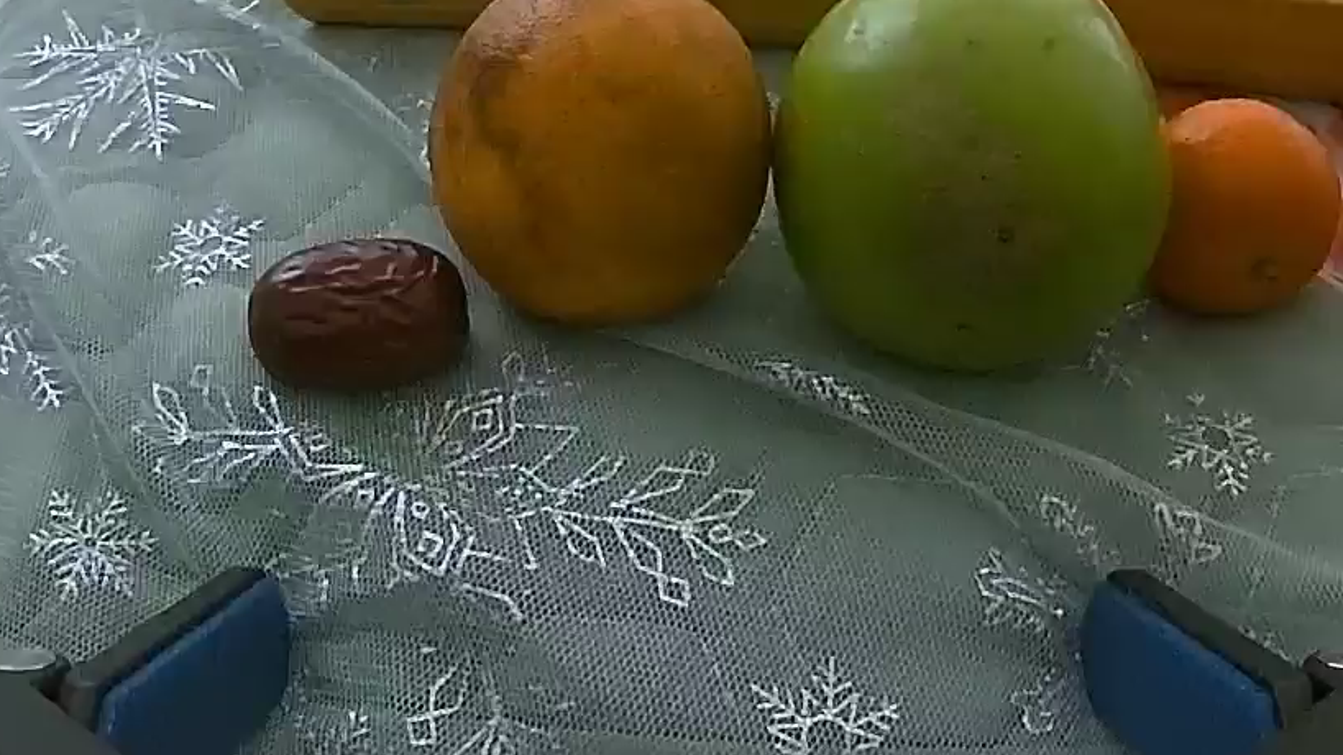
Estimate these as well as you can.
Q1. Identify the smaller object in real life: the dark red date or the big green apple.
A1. the dark red date

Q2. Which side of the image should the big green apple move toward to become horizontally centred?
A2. left

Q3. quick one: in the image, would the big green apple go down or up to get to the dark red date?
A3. down

